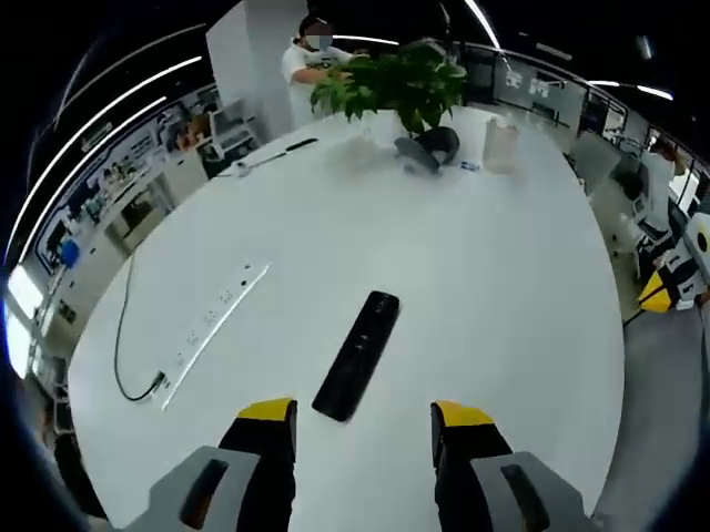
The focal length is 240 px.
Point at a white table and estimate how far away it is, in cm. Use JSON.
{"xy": [476, 277], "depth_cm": 28.9}
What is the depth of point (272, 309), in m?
0.291
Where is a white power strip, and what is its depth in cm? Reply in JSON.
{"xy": [216, 324], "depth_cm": 28.5}
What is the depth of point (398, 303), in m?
0.270
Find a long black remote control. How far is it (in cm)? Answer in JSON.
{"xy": [357, 355], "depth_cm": 23.2}
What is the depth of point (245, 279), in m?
0.329
